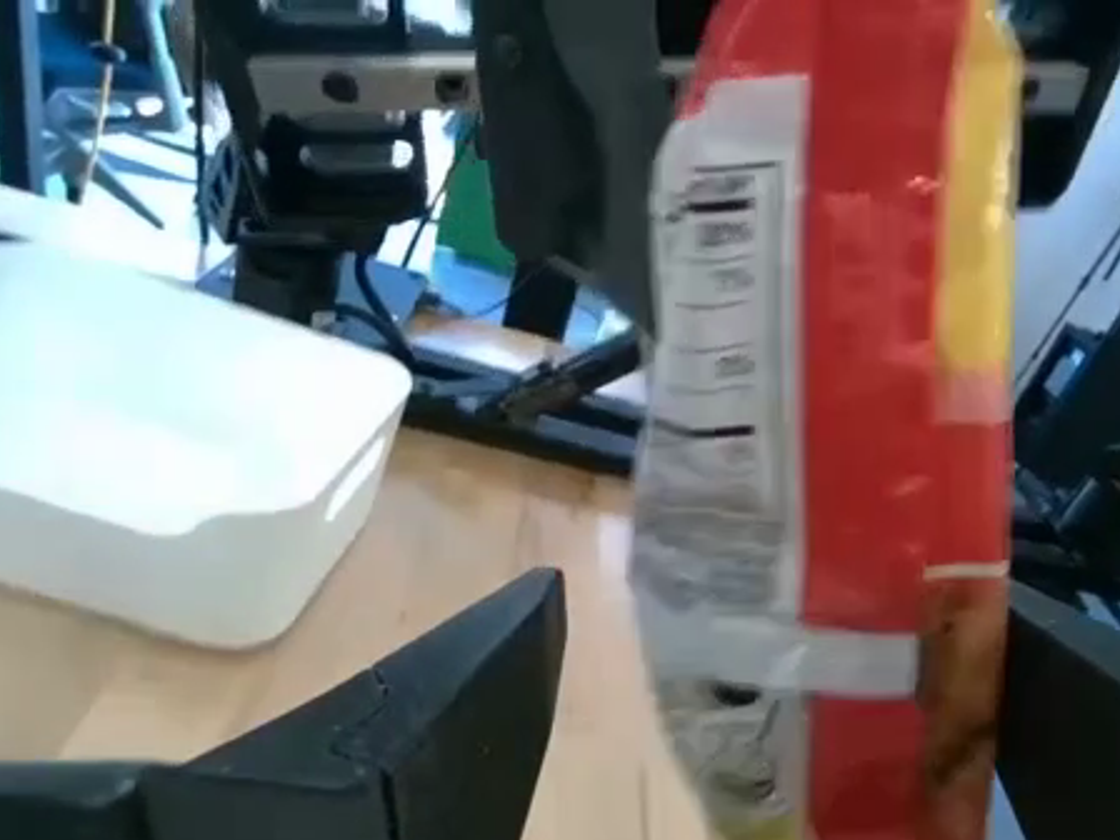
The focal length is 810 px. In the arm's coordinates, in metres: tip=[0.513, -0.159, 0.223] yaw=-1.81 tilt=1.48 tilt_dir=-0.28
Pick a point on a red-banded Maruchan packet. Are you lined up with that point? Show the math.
Red-banded Maruchan packet: at (821, 471)
Spot straight below the gripper: (756, 599)
Gap right in the image: about -0.005 m (as if seen from straight overhead; perspective puts the point's pixel right of the landing spot)
Gap up in the image: about -0.017 m (as if seen from straight overhead; perspective puts the point's pixel above the landing spot)
Image right, in the arm's axes = (cos(yaw), sin(yaw)) = (cos(-1.81), sin(-1.81)) = (-0.237, -0.972)
Image up, in the arm's axes = (-sin(yaw), cos(yaw)) = (0.972, -0.237)
Move = gap right * image right + gap up * image up = -0.005 * (-0.237, -0.972) + (-0.017) * (0.972, -0.237) = (-0.015, 0.009) m
New position = tip + move = (0.513, -0.159) + (-0.015, 0.009) = (0.498, -0.150) m
Distance to move = sqrt((-0.015)^2 + 0.009^2) = 0.017 m
Lined up (within 0.02 m)? 0.017 < 0.02, so yes
